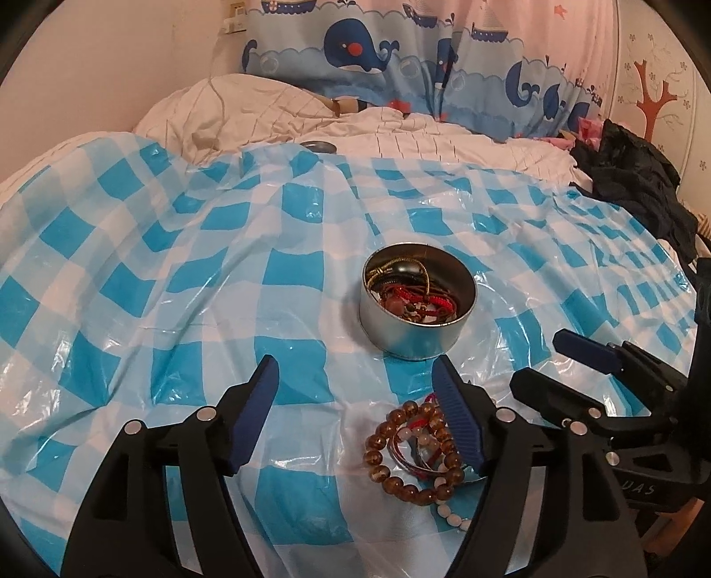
Tell me the distance between the camera and the white quilt at (276,116). I need it in inches. Leave out the unit.
Answer: 27.6
For this image, determine the depth of the round metal tin at (418,307). I need it in inches. Leave out the unit.
Answer: 9.4
At what distance from the camera does the blue-and-white checked plastic sheet at (178,276) appear (inches)? Leave out the unit.
Answer: 8.5
please estimate depth for the small metal lid at (319,146)
I need it in inches. Leave out the unit.
Answer: 24.0
Which lies at the greater depth: the spot at (270,63) or the spot at (283,152)?
Answer: spot at (270,63)
I'm checking: the spot at (241,394) further than 6in from the camera?
Answer: no
